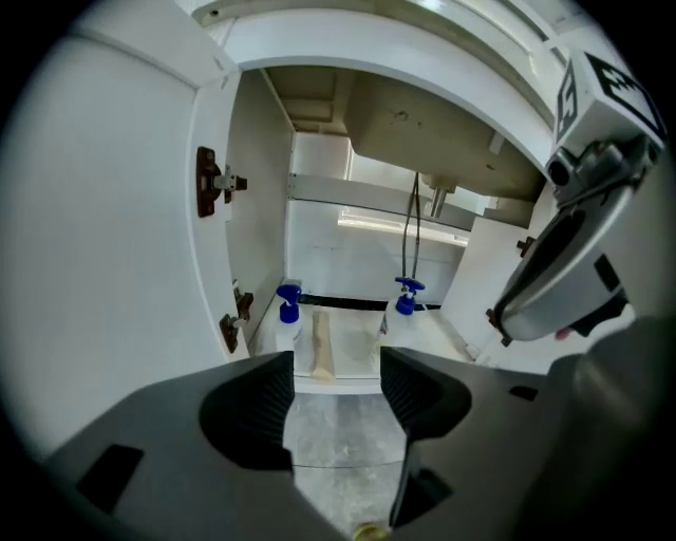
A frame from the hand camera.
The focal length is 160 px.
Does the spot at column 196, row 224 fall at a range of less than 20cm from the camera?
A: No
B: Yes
B

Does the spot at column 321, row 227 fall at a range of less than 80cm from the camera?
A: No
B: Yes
B

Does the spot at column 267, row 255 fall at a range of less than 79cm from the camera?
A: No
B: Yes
B

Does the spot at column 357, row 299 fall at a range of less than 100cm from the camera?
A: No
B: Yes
B

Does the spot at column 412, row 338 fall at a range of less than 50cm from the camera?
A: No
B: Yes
B

